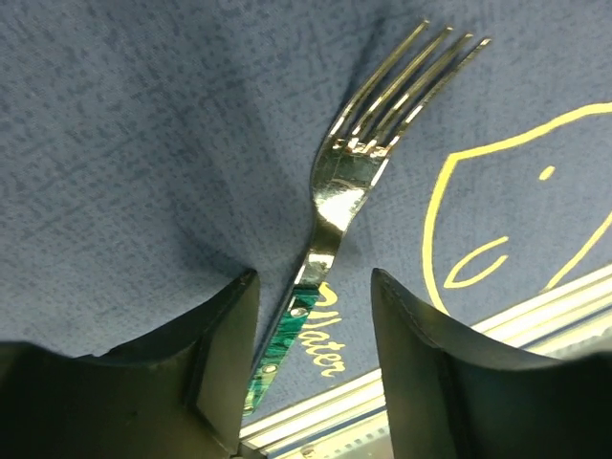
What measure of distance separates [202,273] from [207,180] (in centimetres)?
4.0

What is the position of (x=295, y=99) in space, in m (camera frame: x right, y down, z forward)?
(-0.004, -0.035, 0.099)

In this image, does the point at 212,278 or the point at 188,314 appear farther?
the point at 212,278

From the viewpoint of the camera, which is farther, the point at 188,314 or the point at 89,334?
the point at 89,334

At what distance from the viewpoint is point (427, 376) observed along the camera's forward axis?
0.233 feet

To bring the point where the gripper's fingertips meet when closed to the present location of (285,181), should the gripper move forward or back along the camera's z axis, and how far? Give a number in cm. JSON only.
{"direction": "back", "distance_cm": 3.3}

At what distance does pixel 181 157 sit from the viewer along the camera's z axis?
101 mm

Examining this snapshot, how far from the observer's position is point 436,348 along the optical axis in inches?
2.85

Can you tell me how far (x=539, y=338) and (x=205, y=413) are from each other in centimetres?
29.2

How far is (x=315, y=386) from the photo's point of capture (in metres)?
0.22

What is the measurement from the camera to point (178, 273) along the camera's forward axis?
0.426 ft

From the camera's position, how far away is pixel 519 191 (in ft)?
0.50

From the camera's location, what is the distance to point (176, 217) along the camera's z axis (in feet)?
0.37

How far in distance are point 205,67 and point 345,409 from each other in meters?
0.25

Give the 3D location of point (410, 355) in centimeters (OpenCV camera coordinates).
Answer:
(2.2, 2.8, 8.3)

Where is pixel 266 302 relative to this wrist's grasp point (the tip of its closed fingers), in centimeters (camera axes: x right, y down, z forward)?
(-1.9, 1.1, 0.6)

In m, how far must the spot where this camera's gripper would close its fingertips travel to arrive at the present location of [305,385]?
0.10

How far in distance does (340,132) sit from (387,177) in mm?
27

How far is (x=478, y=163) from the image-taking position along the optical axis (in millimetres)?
134

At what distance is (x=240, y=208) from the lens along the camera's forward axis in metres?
0.12

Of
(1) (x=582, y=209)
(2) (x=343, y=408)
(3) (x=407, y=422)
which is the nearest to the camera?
(3) (x=407, y=422)

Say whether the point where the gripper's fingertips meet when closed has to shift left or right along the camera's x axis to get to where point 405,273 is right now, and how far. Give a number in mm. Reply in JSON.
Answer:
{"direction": "right", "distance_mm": 42}

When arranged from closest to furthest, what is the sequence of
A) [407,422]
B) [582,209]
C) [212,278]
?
[407,422] → [212,278] → [582,209]

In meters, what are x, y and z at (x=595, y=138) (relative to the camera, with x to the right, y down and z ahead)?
(0.111, -0.036, 0.144)

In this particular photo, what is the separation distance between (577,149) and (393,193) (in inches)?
3.11

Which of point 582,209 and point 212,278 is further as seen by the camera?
point 582,209

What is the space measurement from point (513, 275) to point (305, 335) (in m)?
0.12
